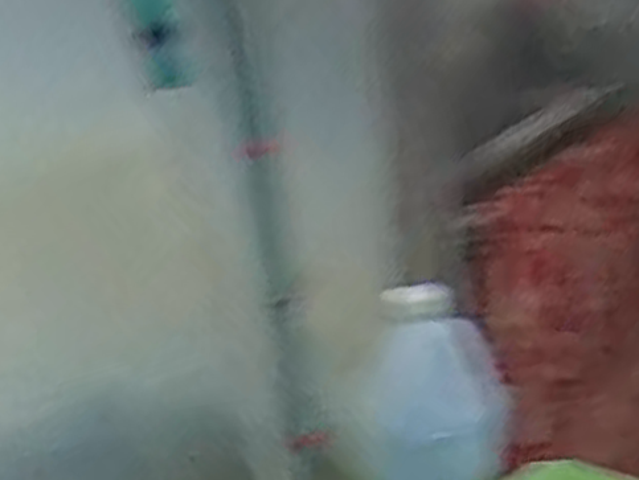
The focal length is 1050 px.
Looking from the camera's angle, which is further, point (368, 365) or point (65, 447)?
point (368, 365)

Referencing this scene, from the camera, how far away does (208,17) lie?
2.192 feet

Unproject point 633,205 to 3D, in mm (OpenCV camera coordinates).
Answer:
(564, -61, 1923)

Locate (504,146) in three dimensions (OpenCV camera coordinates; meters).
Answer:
(0.343, -0.174, 1.976)

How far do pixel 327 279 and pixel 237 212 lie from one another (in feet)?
0.917

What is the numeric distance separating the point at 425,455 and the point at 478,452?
0.055m

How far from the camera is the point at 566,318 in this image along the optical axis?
5.725ft

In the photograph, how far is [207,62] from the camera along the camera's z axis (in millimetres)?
681

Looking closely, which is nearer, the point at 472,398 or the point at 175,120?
the point at 175,120

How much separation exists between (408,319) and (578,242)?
82.1cm

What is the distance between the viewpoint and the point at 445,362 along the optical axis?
1.076 meters

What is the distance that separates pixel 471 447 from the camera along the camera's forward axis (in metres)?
1.098

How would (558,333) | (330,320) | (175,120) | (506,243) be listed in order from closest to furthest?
(175,120), (330,320), (506,243), (558,333)

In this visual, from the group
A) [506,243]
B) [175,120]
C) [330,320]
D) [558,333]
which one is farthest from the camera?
[558,333]

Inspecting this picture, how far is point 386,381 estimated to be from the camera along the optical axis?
1.071 metres

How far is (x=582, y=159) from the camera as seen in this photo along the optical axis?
1.876m

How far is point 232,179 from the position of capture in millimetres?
737

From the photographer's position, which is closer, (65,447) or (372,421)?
(65,447)

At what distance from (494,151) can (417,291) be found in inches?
38.86

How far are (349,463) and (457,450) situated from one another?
114 mm

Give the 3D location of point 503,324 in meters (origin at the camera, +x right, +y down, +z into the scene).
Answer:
(0.266, 0.122, 1.528)

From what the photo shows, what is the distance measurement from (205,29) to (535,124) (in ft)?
4.217

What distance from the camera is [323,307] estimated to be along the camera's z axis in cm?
103.9
